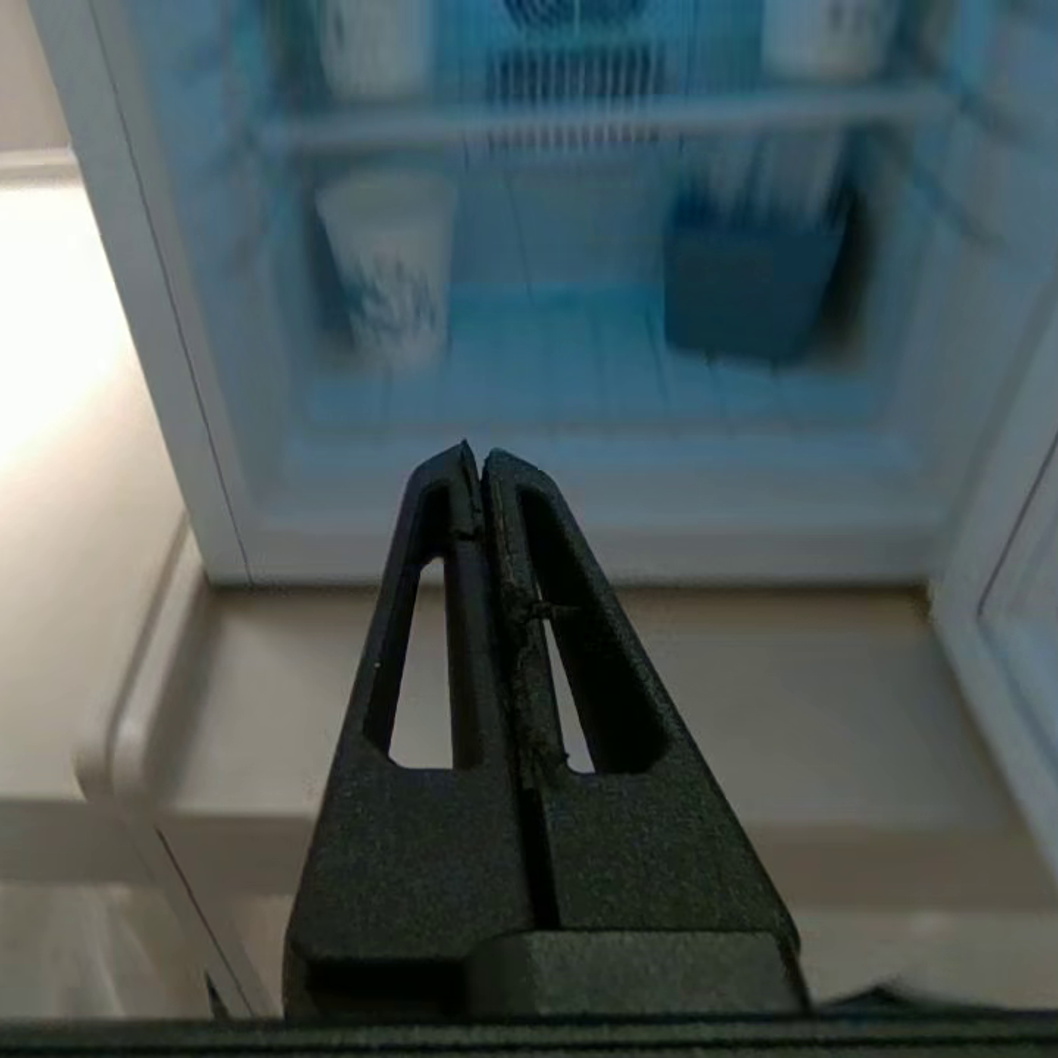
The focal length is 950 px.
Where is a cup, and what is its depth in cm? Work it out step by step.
Pixel: (387, 207)
Edge pixels: (375, 359), (388, 170)
Size in the image = √((388 - 375)² + (359 - 170)²) = 189 px
Real size ≈ 9.9 cm
Distance = focal length × real size / size in the image = 950 × 9.9 / 189 = 49.8 cm
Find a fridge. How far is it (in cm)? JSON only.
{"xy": [883, 310], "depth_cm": 45.4}
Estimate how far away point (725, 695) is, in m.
0.424
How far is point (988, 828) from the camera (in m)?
0.374
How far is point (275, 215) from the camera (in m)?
0.449
